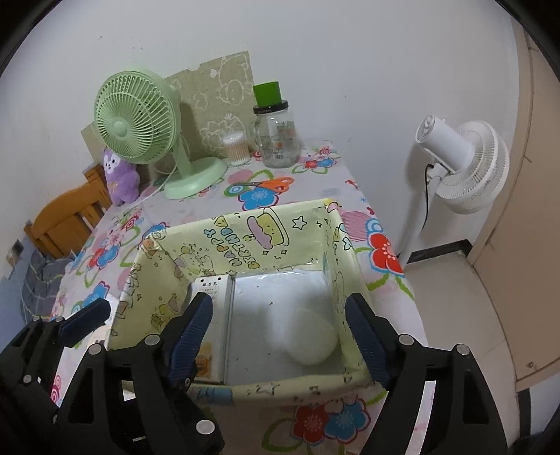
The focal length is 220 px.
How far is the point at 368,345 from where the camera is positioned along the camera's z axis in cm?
8.0

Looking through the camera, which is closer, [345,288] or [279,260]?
[345,288]

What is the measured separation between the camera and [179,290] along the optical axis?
0.23 m

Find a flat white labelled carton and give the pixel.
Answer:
(217, 316)

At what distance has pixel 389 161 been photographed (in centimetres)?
59.0

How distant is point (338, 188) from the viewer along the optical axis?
0.36m

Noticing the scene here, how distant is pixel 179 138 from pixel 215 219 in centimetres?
33.0

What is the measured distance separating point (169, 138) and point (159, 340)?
0.39 meters

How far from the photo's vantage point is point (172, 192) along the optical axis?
0.46 metres

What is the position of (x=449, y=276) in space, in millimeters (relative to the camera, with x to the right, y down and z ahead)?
(944, 203, 901)

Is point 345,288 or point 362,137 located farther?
point 362,137

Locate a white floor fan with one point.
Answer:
(462, 165)

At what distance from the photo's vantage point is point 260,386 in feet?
0.31

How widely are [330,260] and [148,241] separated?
181mm

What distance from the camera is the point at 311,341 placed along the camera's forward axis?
188mm

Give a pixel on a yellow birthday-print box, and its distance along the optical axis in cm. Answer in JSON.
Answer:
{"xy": [245, 238], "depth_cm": 20.7}

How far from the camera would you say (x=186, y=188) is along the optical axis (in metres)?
0.44

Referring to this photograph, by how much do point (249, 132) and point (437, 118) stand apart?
1.629 feet

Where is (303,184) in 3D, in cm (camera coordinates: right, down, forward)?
(4.7, -10.2, 38.8)

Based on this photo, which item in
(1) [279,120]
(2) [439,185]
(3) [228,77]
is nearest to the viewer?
(1) [279,120]
